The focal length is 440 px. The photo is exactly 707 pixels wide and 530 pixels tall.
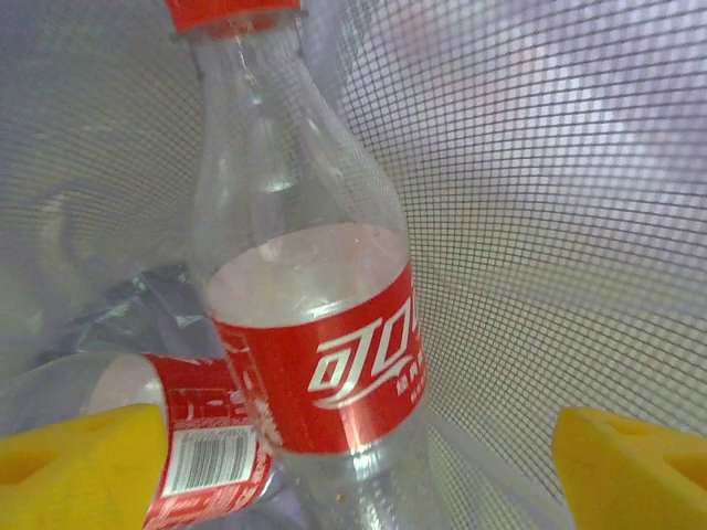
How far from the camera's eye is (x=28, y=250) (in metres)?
0.166

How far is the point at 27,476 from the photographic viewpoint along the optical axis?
0.067m

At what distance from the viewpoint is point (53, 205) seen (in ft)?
0.527

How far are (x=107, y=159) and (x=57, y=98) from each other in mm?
32

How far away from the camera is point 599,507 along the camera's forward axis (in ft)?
0.251

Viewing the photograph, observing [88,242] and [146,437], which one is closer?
[146,437]

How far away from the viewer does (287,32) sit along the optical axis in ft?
0.310

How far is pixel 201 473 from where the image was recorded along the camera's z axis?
0.145 metres

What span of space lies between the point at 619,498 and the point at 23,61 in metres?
0.164

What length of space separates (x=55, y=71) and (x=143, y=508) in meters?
0.115

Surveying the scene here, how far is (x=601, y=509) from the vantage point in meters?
0.076

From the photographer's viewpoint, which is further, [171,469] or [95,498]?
[171,469]

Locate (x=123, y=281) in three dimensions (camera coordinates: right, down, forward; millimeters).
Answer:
(-116, 8, 218)

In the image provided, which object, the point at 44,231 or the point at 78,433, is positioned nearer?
the point at 78,433

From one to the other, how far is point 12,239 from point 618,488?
0.641ft

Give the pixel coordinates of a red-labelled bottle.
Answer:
(320,364)

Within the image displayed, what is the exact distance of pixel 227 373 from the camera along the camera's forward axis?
0.554 ft

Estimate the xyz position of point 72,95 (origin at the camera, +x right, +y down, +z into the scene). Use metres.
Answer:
(-0.083, -0.050, 0.128)
